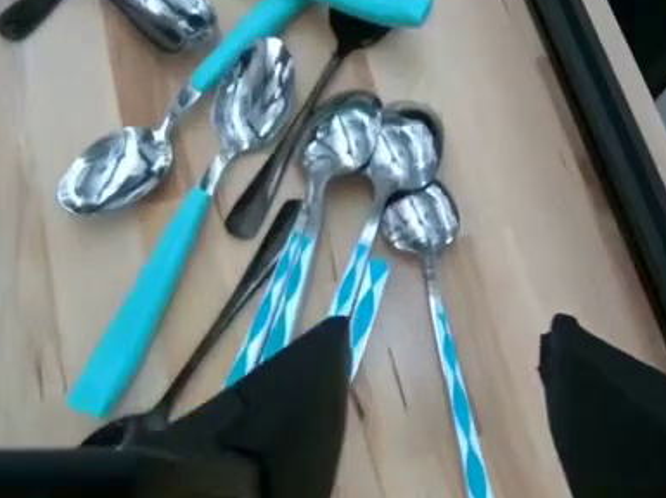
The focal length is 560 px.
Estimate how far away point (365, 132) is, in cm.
27.8
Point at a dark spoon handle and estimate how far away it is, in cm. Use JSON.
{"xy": [244, 218], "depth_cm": 27.1}
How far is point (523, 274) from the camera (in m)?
0.269
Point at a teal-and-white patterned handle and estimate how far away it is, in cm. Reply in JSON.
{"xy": [480, 491], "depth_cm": 24.1}
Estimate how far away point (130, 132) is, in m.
0.271
